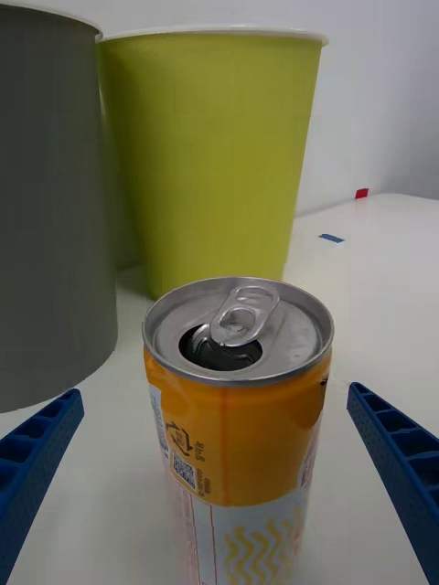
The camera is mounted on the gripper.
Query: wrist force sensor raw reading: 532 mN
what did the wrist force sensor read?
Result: The wrist force sensor read 532 mN.
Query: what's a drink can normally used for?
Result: holding a beverage
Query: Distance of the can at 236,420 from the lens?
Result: ~3.2 inches
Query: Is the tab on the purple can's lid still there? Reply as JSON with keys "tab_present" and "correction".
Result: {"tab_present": true, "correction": "the can is orange and white, not purple"}
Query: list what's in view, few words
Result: drink can, two large cups, blue gripper fingers, bits of tape, white table
